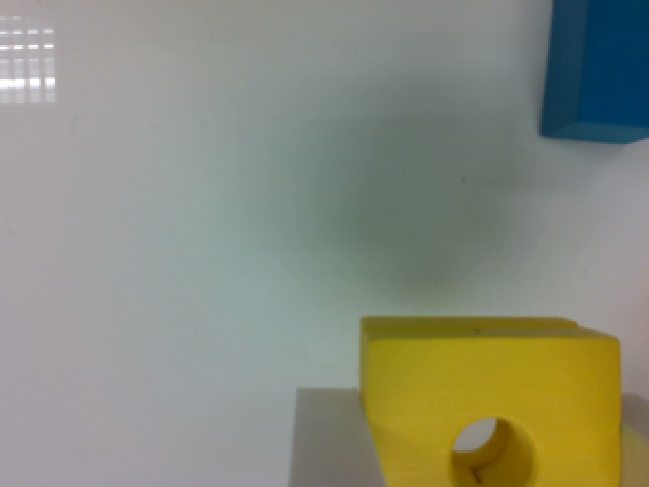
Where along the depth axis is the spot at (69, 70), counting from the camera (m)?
It's roughly 0.203 m from the lens.
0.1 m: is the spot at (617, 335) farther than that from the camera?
yes
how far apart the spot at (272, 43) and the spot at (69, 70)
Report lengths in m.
About 0.066 m.
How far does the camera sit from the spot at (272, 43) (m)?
Maybe 0.203 m.
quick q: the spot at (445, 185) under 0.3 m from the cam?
yes
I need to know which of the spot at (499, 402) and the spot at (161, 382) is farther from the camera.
It would be the spot at (161, 382).
